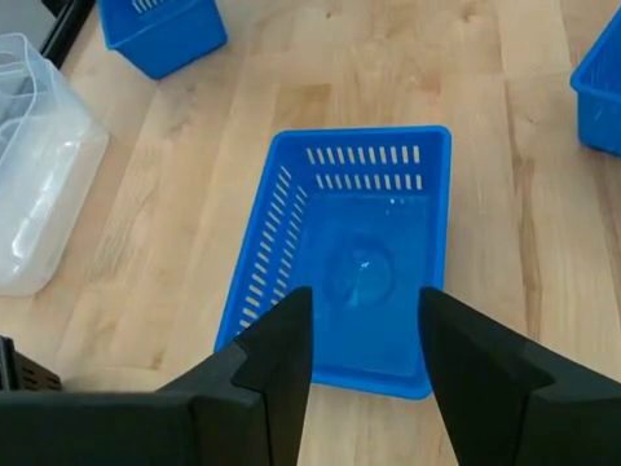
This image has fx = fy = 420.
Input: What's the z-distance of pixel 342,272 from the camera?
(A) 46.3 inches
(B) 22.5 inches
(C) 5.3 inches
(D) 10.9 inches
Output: D
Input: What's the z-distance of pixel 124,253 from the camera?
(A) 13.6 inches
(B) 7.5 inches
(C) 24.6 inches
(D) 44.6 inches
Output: A
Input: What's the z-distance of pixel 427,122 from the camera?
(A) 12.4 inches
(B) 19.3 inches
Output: A
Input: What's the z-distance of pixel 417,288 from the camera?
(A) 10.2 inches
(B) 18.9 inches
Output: A
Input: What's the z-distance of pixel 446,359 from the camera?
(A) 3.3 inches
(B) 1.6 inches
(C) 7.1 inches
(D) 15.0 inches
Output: A
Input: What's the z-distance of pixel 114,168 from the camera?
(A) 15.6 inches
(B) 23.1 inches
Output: A
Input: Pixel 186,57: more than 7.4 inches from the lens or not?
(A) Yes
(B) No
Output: A
